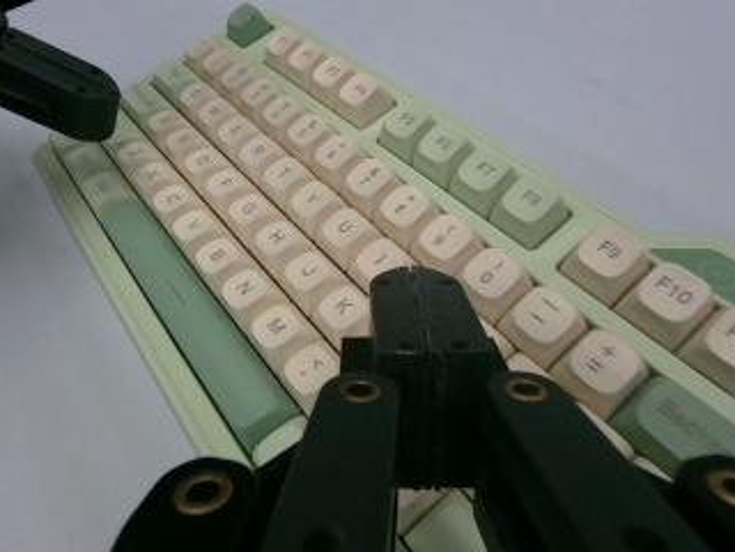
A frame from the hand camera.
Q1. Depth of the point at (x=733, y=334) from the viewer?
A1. 12.0 centimeters.

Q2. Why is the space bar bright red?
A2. The space bar isn't red; it's green.

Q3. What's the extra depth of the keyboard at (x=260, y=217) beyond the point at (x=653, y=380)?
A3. 5.5 centimeters.

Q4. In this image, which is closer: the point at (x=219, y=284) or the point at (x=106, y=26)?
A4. The point at (x=219, y=284).

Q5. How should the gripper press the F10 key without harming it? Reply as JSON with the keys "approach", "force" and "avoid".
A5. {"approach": "come straight down onto the centre of the keycap with the jaws closed", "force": "light, releasing once the key is pressed", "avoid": "touching neighbouring keys or prying at the keycap's edge"}

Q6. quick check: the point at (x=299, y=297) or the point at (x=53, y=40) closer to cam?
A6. The point at (x=299, y=297).

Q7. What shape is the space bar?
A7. A long, narrow bar

